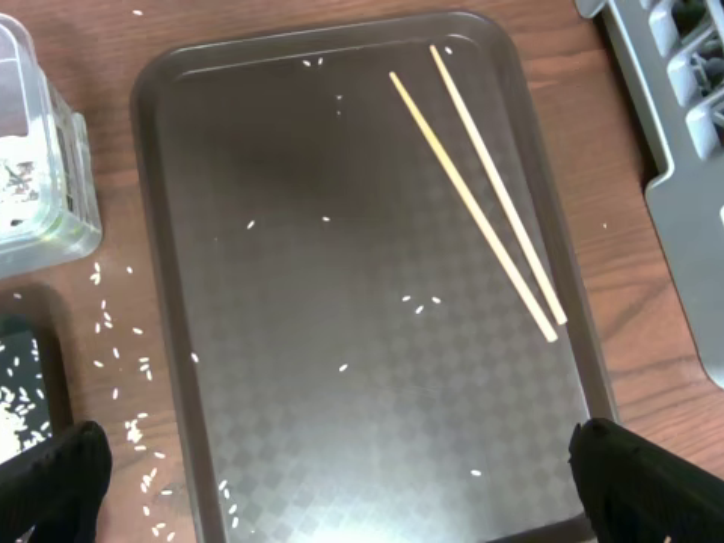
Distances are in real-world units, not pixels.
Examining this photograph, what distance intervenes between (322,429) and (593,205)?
27.4cm

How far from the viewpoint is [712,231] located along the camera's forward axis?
0.357m

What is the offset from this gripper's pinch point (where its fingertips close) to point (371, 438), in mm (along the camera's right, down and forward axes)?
(11, 83, 250)

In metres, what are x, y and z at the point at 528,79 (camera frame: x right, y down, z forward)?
(0.137, -0.159, 0.410)

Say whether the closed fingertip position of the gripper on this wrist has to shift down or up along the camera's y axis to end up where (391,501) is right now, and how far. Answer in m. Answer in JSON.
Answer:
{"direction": "down", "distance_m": 0.126}

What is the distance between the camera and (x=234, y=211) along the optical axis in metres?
0.358

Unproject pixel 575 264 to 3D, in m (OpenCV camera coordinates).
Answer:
(0.164, -0.005, 0.382)

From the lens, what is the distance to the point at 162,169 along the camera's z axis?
35.6cm

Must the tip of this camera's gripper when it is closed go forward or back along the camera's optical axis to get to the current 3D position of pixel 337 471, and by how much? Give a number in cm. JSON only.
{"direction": "forward", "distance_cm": 24.3}

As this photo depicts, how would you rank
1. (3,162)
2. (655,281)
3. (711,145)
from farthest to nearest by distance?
(655,281) → (711,145) → (3,162)

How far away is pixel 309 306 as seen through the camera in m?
0.354

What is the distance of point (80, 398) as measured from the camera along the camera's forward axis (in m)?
0.326

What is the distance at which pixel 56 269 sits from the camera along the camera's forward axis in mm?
338

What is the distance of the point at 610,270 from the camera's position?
391 millimetres

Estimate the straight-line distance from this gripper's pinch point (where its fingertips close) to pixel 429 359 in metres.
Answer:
0.270

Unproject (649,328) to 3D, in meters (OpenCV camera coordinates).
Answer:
(0.223, 0.044, 0.388)

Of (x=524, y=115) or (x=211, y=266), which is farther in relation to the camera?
(x=524, y=115)

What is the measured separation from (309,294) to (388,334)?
0.209ft

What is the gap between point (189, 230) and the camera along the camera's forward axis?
352 millimetres

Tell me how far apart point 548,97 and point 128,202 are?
34.2 centimetres

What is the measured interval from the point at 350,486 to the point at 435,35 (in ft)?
1.157

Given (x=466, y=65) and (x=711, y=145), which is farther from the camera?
(x=466, y=65)

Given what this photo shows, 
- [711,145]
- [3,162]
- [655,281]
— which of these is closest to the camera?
[3,162]

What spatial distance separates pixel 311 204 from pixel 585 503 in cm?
29.9

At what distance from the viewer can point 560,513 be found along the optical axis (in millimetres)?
353

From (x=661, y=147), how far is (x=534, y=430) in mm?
237

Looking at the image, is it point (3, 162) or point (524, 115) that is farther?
point (524, 115)
